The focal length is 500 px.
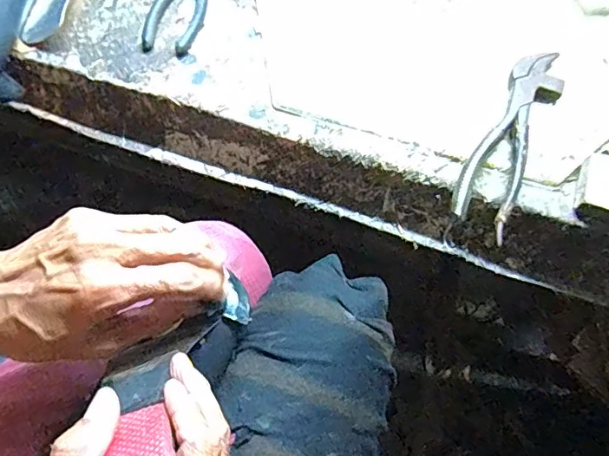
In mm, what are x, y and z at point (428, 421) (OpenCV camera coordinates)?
(209, 328, 846)

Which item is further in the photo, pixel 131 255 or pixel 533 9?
pixel 533 9

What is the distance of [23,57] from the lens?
0.460 metres

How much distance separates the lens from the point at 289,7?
1.579 feet

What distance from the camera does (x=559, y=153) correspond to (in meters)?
0.409

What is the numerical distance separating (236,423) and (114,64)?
13.05 inches

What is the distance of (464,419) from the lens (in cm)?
83.5

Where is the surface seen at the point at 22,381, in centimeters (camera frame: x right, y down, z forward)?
(-21.8, 11.9, 38.6)

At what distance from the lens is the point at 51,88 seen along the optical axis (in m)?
0.489

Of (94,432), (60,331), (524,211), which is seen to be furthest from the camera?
(524,211)

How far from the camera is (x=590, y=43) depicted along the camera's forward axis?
0.456 m

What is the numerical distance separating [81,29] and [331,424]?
415 mm

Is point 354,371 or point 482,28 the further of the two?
point 482,28

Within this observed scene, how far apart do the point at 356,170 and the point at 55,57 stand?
0.969 feet

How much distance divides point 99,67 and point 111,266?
0.811ft

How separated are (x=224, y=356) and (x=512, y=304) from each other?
696mm

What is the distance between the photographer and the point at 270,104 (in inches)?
17.22

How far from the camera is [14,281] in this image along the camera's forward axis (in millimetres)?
297

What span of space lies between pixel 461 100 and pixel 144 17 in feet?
1.004

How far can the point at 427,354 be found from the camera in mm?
907

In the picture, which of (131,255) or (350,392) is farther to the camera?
(350,392)

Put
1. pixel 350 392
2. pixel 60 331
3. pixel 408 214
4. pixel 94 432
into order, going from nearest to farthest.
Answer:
pixel 94 432 → pixel 60 331 → pixel 350 392 → pixel 408 214

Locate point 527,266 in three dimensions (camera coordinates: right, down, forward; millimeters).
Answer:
(194, 33, 433)
